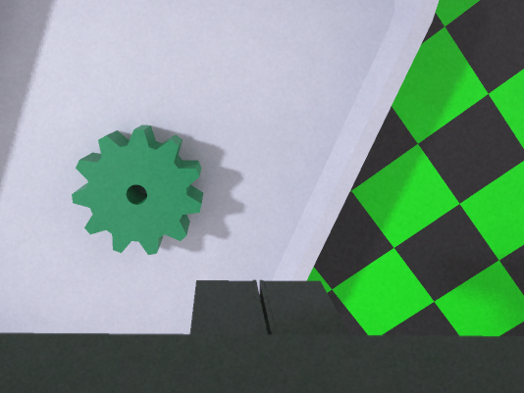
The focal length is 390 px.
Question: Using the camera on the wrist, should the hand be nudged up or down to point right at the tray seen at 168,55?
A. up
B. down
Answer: A

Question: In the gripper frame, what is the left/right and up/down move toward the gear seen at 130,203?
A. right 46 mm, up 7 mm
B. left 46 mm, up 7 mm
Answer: B

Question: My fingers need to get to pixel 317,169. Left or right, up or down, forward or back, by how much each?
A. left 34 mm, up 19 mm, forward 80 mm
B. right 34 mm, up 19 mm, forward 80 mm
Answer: B

